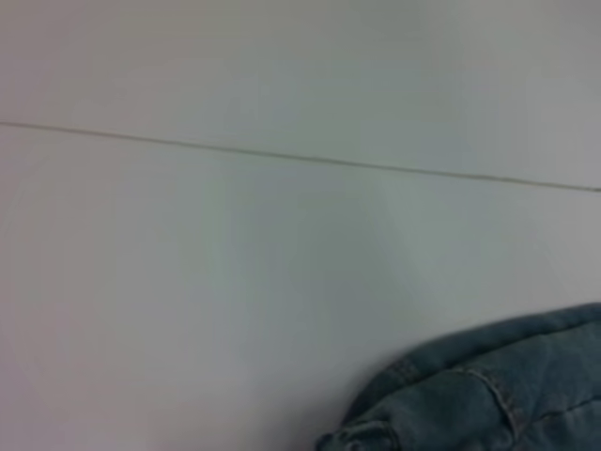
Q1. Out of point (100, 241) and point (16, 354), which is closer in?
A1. Point (16, 354).

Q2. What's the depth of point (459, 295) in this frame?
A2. 0.35 m.

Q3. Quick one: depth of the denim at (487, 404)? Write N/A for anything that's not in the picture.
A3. 0.28 m.

